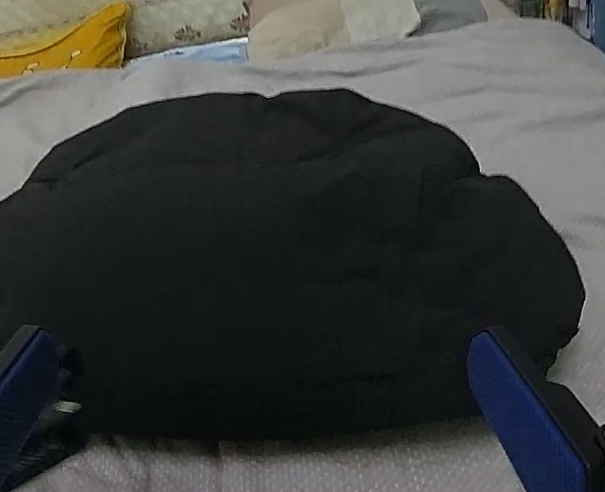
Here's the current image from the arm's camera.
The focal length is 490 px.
Input: Report the depth value at pixel (x=120, y=130). Roughly is fine. Answer in a sentence.
Output: Along the camera's viewing axis, pixel (x=120, y=130) is 45cm out.
Input: Give an estimate of the distance between pixel (x=583, y=340) and pixel (x=70, y=219). Roughly is fine. Answer in a sentence.
Output: The real-world distance between pixel (x=583, y=340) and pixel (x=70, y=219) is approximately 41cm.
Input: Which object lies further away from the lens, pixel (x=70, y=219) or pixel (x=420, y=15)? Answer in a sentence.
Output: As for pixel (x=70, y=219) and pixel (x=420, y=15), the farther away is pixel (x=420, y=15).
Input: depth of pixel (x=559, y=398)
Roughly is fine. Answer in a sentence.
Output: The distance from the camera to pixel (x=559, y=398) comes out to 8cm.
Input: Pixel (x=538, y=226) vs pixel (x=515, y=54): is the first one farther from the camera? (Y/N)
Output: N.
Input: quick q: pixel (x=583, y=340) under 70cm from the cam? (Y/N)
Output: Y.
